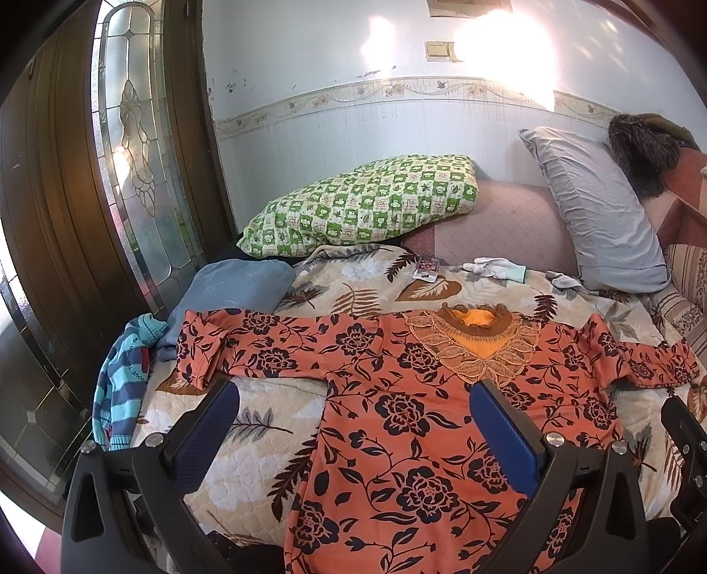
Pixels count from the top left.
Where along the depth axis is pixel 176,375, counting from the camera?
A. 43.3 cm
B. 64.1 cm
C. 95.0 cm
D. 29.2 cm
A

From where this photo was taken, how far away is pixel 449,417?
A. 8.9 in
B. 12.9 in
B

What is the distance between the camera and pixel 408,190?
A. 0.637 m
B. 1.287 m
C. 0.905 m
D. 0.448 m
A

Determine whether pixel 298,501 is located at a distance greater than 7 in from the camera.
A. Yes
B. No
A

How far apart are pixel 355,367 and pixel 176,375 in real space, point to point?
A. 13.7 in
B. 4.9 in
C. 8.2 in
A

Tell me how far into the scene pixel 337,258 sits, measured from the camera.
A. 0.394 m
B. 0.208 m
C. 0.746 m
C

